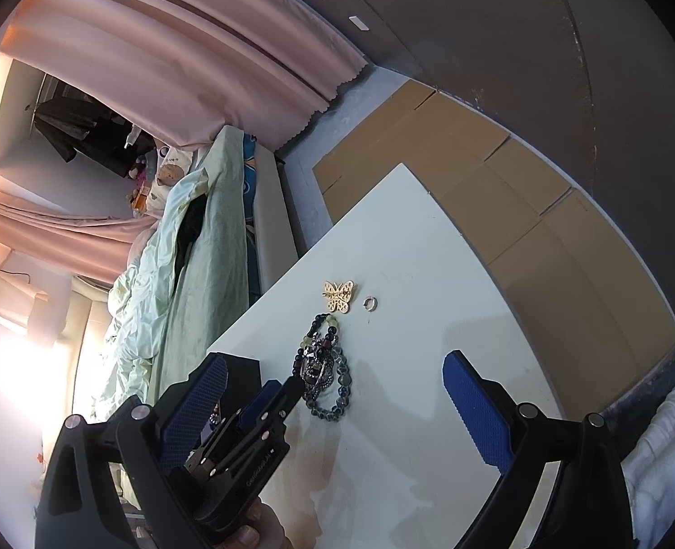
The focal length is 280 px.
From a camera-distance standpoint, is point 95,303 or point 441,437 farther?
point 95,303

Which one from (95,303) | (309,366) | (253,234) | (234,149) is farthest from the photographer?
(95,303)

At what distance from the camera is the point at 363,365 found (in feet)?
0.74

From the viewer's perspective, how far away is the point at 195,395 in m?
0.08

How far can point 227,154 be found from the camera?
1064mm

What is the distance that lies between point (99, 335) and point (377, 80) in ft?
9.23

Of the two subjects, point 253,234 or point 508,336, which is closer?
point 508,336

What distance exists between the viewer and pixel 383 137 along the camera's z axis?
103.4cm

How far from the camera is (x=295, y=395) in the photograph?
212mm

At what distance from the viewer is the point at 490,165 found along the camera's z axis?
65.8 centimetres

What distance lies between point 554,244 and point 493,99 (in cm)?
43.4

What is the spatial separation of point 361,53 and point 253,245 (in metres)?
1.31

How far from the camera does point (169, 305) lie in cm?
76.7

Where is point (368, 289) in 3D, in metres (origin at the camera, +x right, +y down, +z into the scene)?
(0.028, 0.013, 0.250)

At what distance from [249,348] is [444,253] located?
0.926ft

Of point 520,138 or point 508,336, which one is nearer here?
point 508,336

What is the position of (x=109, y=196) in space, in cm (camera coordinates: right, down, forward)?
(-196.4, -68.2, 173.0)

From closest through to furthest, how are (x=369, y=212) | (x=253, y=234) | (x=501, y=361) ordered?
(x=501, y=361) → (x=369, y=212) → (x=253, y=234)

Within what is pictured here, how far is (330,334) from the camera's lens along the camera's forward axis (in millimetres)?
252

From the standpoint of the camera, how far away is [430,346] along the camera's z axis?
0.19 m

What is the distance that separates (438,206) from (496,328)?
0.11 meters

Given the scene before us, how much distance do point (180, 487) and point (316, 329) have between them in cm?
19.9

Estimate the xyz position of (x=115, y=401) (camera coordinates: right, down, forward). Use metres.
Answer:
(-1.081, 0.616, 0.923)
